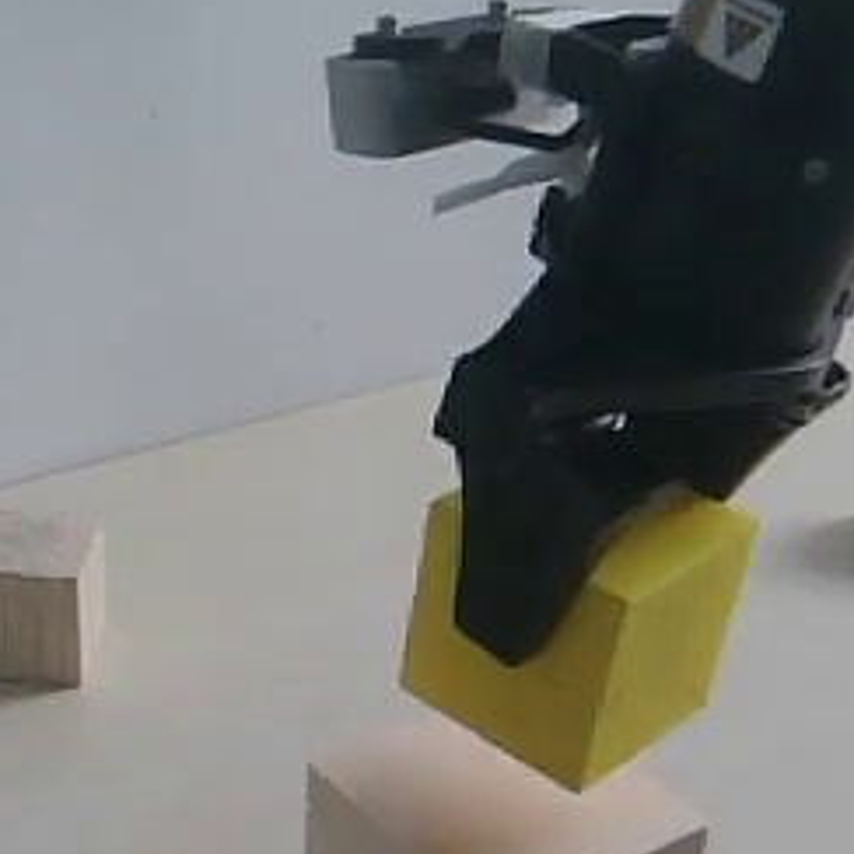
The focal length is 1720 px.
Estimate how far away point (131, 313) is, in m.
0.807
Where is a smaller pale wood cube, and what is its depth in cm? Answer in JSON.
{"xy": [29, 572], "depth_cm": 64.9}
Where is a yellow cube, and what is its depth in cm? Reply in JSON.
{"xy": [628, 666], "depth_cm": 41.9}
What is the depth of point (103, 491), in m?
0.810
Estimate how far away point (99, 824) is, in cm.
59.8
